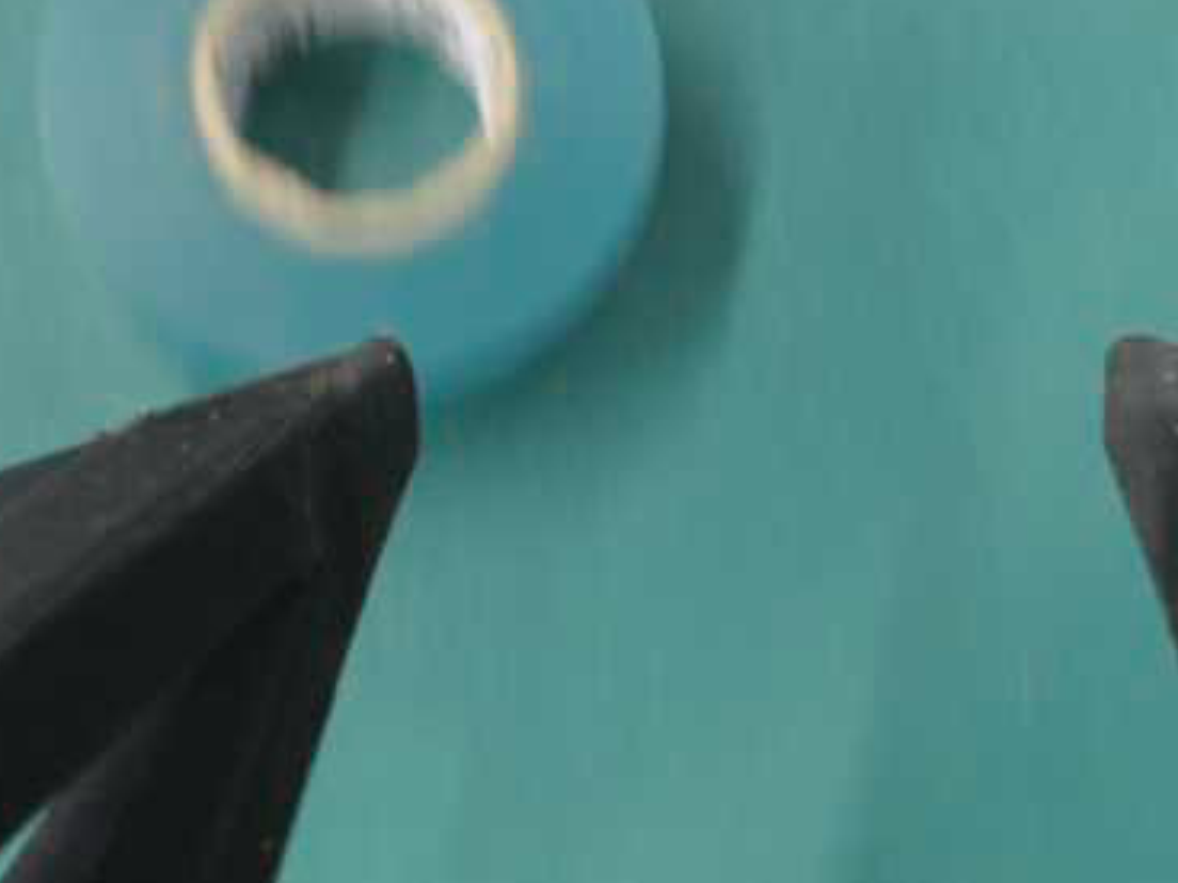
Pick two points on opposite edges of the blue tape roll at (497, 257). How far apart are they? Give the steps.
Real size ≈ 7.1 cm
Edges: (44, 87), (660, 125)
Apparent size = √((660 − 44)² + (125 − 87)²) = 617 px
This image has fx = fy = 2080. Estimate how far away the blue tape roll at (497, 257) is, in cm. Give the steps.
Distance from the camera = focal length × real size ÷ apparent size = 2080 × 7.1 ÷ 617 = 23.9 cm
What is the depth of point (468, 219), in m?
0.240
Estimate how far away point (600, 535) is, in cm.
24.9
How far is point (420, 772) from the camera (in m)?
0.238
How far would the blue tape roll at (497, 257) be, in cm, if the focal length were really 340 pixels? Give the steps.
Distance from the camera = focal length × real size ÷ apparent size = 340 × 7.1 ÷ 617 = 3.9 cm
